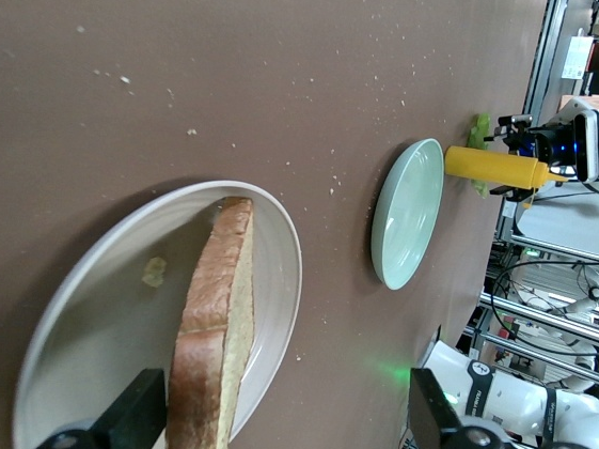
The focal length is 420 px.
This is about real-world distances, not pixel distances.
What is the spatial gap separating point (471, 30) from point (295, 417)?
60.0 cm

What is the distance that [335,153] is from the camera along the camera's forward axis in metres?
0.38

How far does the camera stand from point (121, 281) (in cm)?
21.1

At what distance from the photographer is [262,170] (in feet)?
0.97

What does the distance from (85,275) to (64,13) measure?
0.11m

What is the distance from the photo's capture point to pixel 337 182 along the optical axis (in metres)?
0.40

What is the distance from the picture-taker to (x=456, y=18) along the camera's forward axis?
21.74 inches

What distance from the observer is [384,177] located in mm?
485

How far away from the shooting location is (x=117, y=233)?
0.19 meters

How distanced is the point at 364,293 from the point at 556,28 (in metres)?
1.80

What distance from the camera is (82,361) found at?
0.20 m

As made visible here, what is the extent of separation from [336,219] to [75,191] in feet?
0.86

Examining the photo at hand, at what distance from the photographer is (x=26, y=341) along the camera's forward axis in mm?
190

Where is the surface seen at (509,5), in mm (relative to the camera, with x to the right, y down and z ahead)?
(420, -436, 799)

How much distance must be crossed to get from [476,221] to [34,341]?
110.7 centimetres

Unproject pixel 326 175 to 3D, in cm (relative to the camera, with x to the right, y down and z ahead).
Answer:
(2.4, -4.4, 37.2)

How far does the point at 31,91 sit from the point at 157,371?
4.73 inches

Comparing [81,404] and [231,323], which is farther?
[81,404]

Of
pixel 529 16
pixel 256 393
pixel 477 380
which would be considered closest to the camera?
pixel 256 393

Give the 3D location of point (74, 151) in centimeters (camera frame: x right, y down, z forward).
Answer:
(-10.0, -3.3, 18.6)

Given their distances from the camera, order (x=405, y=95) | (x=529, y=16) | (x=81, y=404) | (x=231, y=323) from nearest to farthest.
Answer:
(x=231, y=323) → (x=81, y=404) → (x=405, y=95) → (x=529, y=16)

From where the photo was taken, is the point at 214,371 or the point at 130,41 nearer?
the point at 214,371

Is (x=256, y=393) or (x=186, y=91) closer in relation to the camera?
(x=186, y=91)
